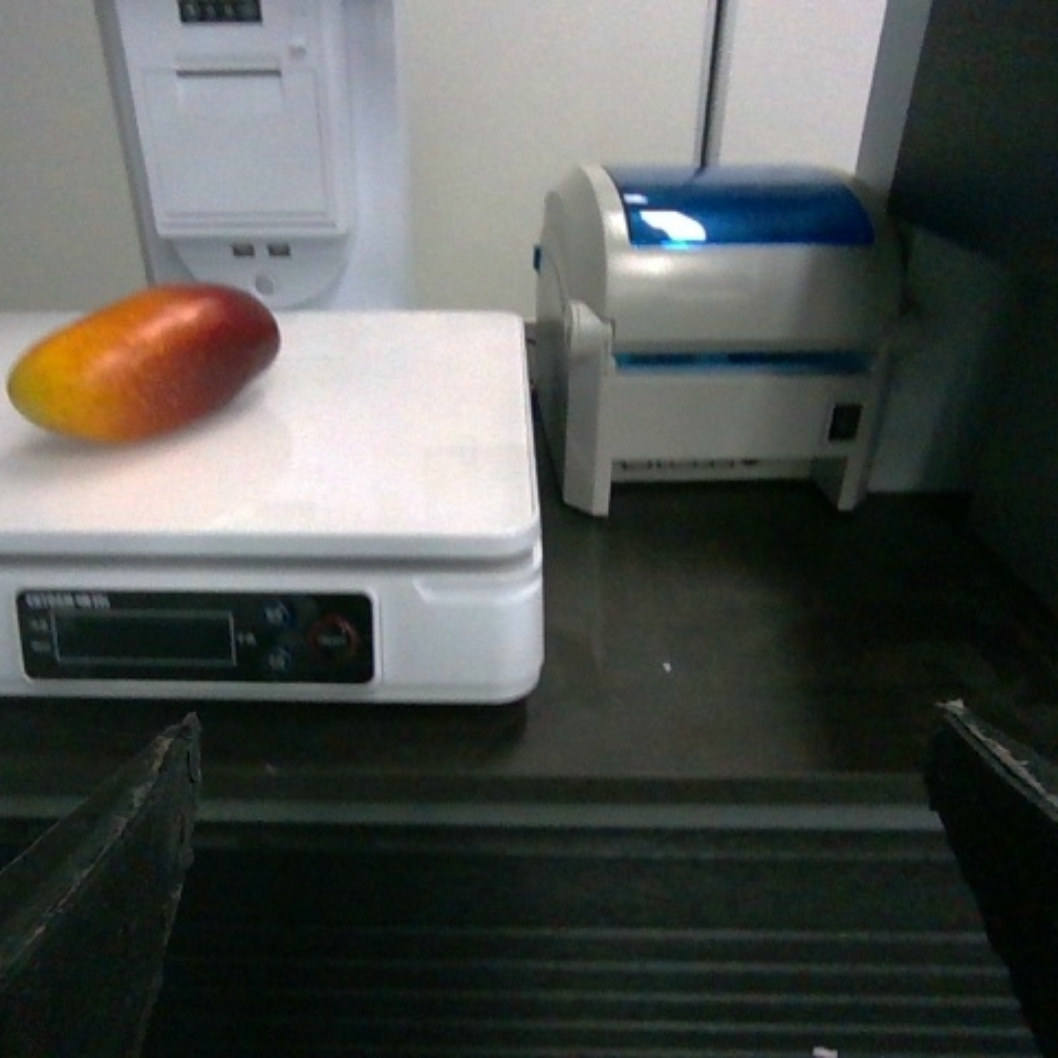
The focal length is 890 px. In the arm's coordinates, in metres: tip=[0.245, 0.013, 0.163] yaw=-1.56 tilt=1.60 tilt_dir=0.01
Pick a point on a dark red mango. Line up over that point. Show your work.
Dark red mango: at (148, 362)
Spot straight below the gripper: below the image
Offset right in the image ≈ -0.143 m
Offset up in the image ≈ 0.270 m
Image right, in the arm's axes = (cos(yaw), sin(yaw)) = (cos(-1.56), sin(-1.56)) = (0.011, -1.000)
Image up, in the arm's axes = (-sin(yaw), cos(yaw)) = (1.000, 0.011)
Move = offset right × image right + offset up × image up = -0.143 × (0.011, -1.000) + 0.270 × (1.000, 0.011) = (0.268, 0.146) m
Goal = tip + move = (0.245, 0.013) + (0.268, 0.146) = (0.513, 0.159) m
Length of the move = √(0.268² + 0.146²) = 0.305 m
Lined up already (within 0.02 m)? 0.305 ≥ 0.02, so no
